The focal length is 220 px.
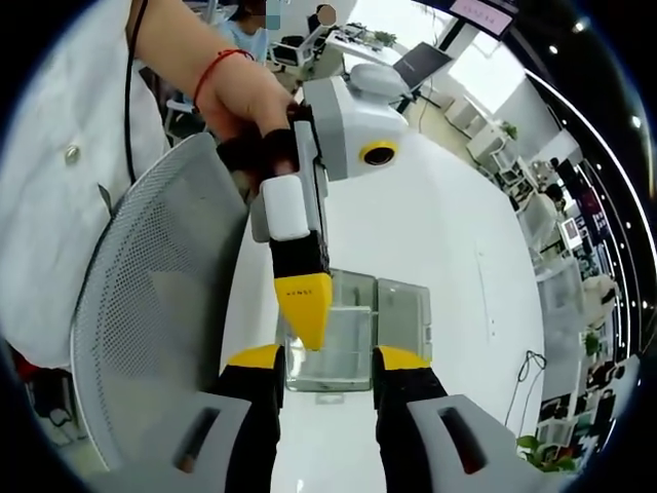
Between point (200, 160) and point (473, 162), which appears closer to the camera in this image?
point (200, 160)

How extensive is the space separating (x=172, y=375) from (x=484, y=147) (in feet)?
13.26

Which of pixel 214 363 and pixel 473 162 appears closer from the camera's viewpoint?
pixel 214 363

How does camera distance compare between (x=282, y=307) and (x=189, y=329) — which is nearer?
(x=282, y=307)

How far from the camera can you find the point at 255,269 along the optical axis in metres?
0.29

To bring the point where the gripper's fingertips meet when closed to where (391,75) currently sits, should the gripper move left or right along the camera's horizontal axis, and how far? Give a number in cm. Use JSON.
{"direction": "right", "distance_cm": 3.7}

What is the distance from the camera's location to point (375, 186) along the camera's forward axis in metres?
0.45

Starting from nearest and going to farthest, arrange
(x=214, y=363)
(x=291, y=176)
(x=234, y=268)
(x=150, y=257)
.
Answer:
(x=291, y=176)
(x=150, y=257)
(x=214, y=363)
(x=234, y=268)

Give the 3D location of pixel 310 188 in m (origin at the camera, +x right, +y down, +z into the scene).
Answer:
(-0.010, -0.031, 0.105)

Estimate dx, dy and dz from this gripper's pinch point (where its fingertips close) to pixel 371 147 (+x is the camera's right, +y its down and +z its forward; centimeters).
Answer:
(2.3, -13.0, 0.5)

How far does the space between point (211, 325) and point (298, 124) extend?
25.8 cm

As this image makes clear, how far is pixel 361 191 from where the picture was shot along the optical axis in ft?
1.41

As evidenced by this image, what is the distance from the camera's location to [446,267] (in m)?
0.43

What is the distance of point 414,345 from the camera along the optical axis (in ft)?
0.99

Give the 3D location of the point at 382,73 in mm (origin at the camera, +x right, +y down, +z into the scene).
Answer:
(34, -116, 103)

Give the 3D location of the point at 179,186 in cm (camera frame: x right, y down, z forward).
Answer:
(-15.9, -6.9, 18.3)

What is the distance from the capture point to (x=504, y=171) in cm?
223.9

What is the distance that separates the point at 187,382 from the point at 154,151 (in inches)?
10.11

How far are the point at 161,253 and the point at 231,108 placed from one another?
16.0cm

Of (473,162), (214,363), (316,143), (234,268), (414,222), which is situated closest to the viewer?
(316,143)

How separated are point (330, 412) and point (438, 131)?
3772 millimetres

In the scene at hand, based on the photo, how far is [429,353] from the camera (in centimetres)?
29.5

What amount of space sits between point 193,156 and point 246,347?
9.35 inches

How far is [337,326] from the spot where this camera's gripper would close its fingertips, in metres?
0.18

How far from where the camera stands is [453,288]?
16.31 inches

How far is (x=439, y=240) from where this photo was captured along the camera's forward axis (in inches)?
18.09

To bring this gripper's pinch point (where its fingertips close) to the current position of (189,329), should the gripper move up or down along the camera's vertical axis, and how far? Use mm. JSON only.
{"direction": "down", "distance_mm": 31}
